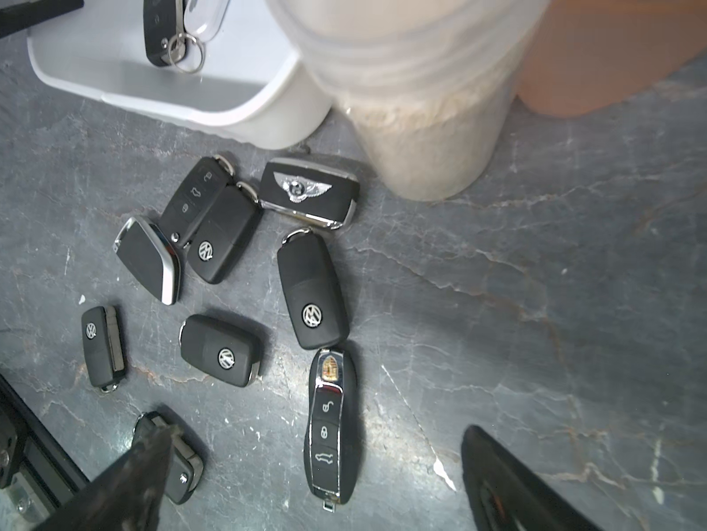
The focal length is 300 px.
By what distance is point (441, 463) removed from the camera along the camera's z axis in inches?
6.54

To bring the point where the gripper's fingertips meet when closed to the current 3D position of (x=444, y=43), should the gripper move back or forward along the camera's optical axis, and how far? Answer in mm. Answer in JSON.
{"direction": "back", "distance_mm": 38}

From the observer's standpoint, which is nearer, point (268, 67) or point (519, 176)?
point (519, 176)

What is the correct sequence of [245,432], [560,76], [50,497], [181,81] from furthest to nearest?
[50,497]
[181,81]
[245,432]
[560,76]

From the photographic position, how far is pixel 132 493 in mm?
68

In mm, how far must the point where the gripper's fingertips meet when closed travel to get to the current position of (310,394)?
85

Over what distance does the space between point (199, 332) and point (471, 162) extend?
0.620 feet

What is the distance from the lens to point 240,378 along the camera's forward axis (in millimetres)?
186

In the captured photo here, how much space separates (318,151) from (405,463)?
0.599ft

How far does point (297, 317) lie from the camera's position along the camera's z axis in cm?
17.6

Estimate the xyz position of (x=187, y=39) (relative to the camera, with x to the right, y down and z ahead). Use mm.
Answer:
(-131, -166, 218)

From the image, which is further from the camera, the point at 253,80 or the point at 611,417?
the point at 253,80

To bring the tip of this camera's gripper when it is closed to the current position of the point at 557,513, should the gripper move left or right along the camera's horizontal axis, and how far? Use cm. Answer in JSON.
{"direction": "right", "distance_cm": 5.3}

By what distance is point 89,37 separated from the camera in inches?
8.72

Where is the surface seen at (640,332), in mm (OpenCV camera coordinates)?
(123, 27, 146)

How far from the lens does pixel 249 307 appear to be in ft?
0.670

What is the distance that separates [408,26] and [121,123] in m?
0.309

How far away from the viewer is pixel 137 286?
9.36 inches

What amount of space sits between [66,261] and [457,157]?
366mm

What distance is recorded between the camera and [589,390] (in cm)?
15.0

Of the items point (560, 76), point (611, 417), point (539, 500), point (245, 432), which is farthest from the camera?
point (245, 432)

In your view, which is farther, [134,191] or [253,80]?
[134,191]

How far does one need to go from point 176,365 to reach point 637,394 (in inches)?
10.85

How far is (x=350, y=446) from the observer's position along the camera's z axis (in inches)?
6.62

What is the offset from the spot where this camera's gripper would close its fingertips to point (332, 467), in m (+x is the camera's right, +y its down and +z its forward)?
(-0.001, 0.053, 0.069)

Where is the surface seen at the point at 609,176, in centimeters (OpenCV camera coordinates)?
(11.5, -3.8, 15.1)

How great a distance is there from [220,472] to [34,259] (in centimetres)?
30.4
